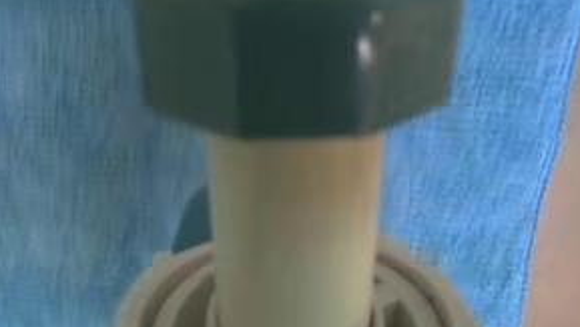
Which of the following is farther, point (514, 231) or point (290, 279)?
point (514, 231)

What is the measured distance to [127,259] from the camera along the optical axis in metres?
0.197

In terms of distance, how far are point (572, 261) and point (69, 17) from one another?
169 mm

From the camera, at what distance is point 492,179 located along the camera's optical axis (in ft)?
0.639

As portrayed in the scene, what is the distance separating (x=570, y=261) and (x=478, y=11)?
0.087m

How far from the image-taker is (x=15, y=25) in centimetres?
17.3

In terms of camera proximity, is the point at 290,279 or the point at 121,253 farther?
the point at 121,253

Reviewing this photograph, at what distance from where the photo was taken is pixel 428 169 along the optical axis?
19.3 centimetres

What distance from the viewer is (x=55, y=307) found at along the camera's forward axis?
0.660ft

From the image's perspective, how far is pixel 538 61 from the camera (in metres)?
0.186

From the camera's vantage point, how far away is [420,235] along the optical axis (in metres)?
0.200

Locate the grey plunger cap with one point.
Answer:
(300,25)

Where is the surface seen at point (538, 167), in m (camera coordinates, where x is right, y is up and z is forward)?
(0.073, -0.001, 0.195)

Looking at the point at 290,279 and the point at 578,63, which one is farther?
the point at 578,63

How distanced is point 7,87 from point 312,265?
0.142m

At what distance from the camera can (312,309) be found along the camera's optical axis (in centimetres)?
6.8

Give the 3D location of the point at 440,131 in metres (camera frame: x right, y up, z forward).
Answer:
(0.043, 0.010, 0.189)
